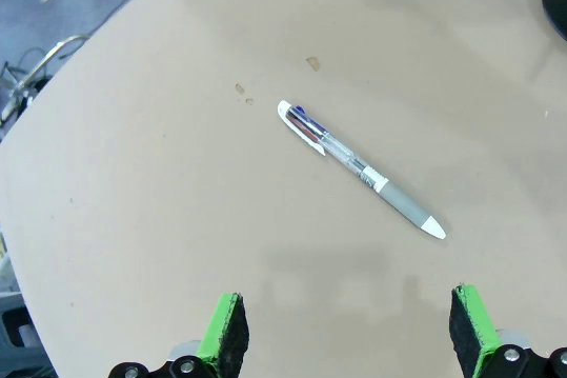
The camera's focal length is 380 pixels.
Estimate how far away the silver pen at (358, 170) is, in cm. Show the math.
True size: about 14.1 cm
Endpoints: (279, 105), (442, 239)
Size in the image = sqrt((442 - 279)^2 + (239 - 105)^2) = 211 px
Distance from the camera = focal length * true size / size in the image = 380 * 14.1 / 211 = 25.4 cm
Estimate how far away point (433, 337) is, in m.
0.232
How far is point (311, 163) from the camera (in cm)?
25.6
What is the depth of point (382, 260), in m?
0.242
